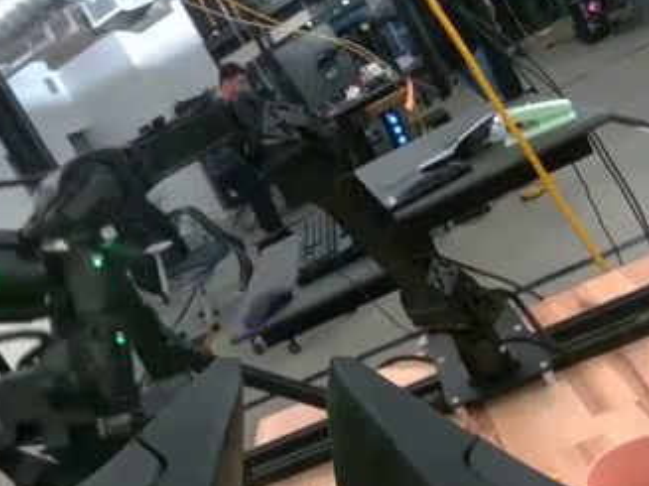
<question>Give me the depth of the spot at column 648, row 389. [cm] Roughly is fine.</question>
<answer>Maybe 70 cm.</answer>
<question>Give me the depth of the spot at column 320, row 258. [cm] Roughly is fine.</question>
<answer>Maybe 134 cm.</answer>
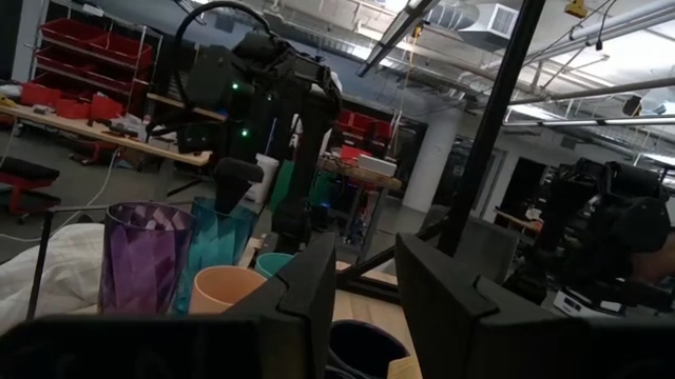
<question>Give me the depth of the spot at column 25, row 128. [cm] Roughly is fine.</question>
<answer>Maybe 451 cm.</answer>
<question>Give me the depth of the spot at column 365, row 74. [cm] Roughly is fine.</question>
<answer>Maybe 545 cm.</answer>
